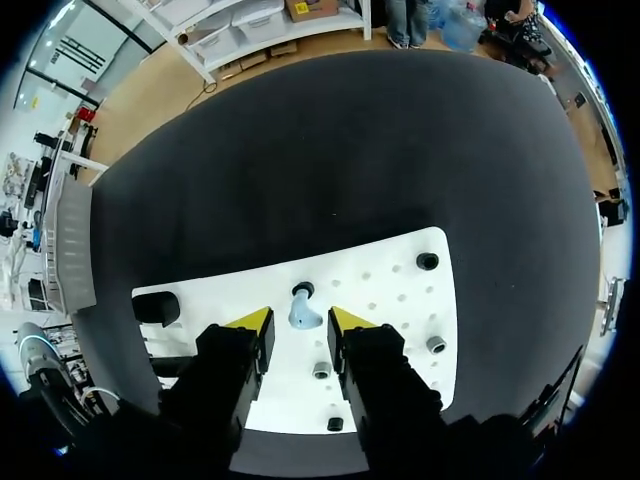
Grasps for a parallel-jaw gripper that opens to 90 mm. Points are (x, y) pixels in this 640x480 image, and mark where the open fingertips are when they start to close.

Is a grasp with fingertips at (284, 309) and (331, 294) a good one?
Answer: Yes

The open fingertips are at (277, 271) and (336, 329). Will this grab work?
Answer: Yes

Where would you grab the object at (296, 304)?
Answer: [[281, 312], [332, 287]]

